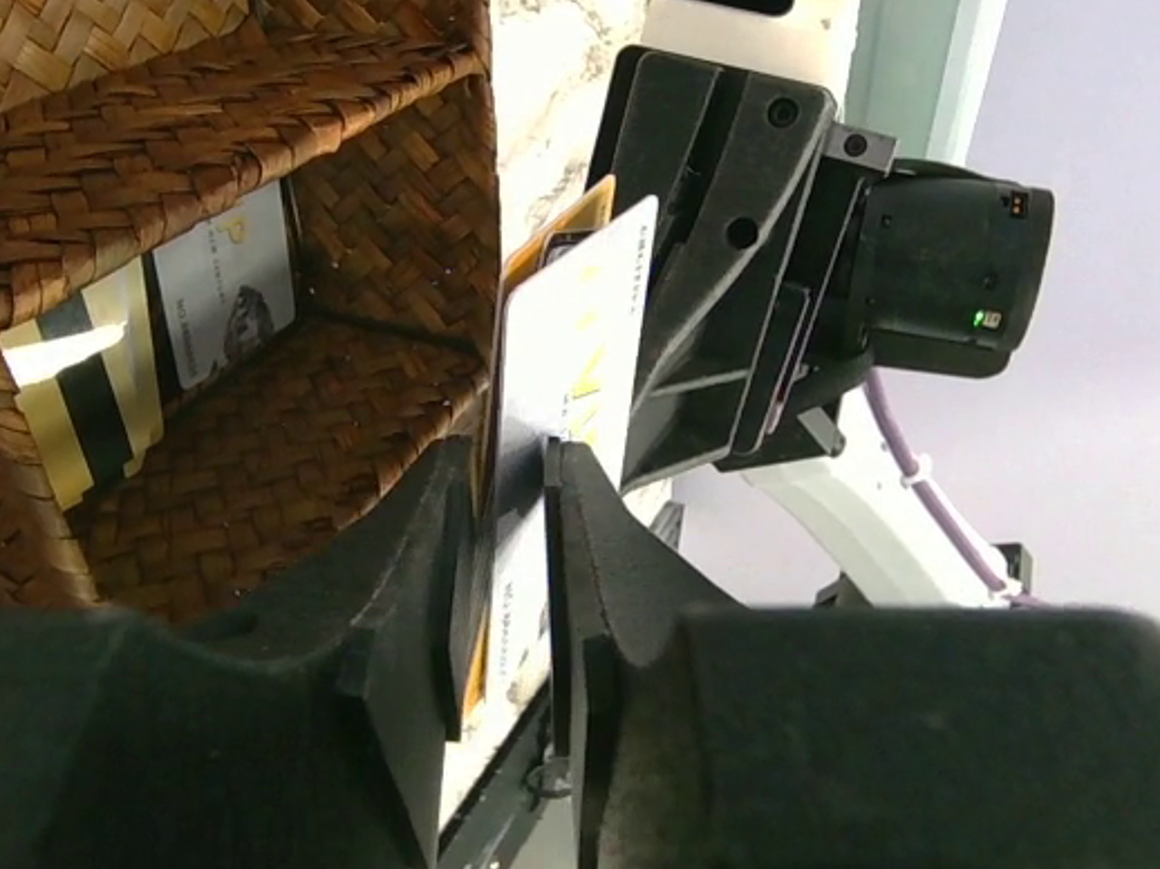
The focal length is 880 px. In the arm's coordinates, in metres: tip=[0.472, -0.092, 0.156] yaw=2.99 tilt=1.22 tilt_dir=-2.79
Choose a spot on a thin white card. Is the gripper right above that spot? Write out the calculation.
Thin white card: at (227, 294)
Going straight down, the gripper lands at: (4, 351)
Offset right in the picture ≈ 0.076 m
Offset up in the picture ≈ -0.013 m (as if seen from straight overhead; perspective puts the point's pixel above the landing spot)
Picture right, in the arm's axes = (cos(yaw), sin(yaw)) = (cos(2.99), sin(2.99)) = (-0.989, 0.151)
Picture up, in the arm's axes = (-sin(yaw), cos(yaw)) = (-0.151, -0.989)
Move = offset right × picture right + offset up × picture up = 0.076 × (-0.989, 0.151) + (-0.013) × (-0.151, -0.989) = (-0.073, 0.024) m
New position = tip + move = (0.472, -0.092) + (-0.073, 0.024) = (0.399, -0.068) m
Length of the move = √((-0.073)² + 0.024²) = 0.077 m
Lined up (within 0.02 m)? 0.077 ≥ 0.02, so no
